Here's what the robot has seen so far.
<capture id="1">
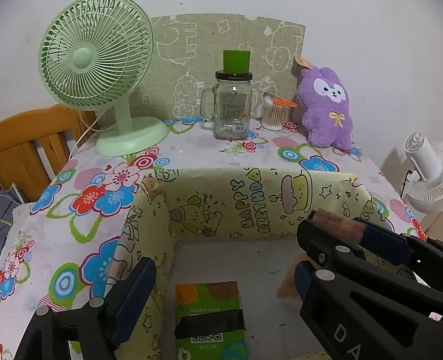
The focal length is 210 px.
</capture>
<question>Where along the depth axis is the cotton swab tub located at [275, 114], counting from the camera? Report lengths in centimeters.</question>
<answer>46.2</answer>
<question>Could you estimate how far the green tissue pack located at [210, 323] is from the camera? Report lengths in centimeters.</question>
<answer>12.5</answer>
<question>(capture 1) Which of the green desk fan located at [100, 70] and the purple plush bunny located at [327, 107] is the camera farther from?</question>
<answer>purple plush bunny</answer>
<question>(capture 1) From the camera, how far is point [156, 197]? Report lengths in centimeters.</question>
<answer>16.4</answer>
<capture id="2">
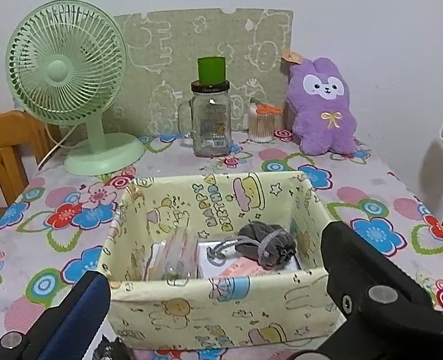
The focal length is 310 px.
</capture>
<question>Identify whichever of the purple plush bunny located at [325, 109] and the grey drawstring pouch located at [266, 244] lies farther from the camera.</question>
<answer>purple plush bunny</answer>
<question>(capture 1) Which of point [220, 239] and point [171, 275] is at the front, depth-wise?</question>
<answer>point [171, 275]</answer>
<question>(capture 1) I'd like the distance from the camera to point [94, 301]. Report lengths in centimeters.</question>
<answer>6.1</answer>
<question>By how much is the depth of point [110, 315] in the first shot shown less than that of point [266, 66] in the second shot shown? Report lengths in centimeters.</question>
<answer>61.5</answer>
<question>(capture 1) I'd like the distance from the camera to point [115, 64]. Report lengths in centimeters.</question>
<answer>25.4</answer>
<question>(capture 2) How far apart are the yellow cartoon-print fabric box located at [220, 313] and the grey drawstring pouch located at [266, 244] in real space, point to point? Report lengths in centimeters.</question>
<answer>10.7</answer>
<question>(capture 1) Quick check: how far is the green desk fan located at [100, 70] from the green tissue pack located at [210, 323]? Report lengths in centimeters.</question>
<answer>35.4</answer>
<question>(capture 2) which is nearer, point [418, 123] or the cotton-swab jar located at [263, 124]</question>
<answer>cotton-swab jar located at [263, 124]</answer>
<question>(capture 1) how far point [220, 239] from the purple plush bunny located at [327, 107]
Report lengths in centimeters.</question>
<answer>38.6</answer>
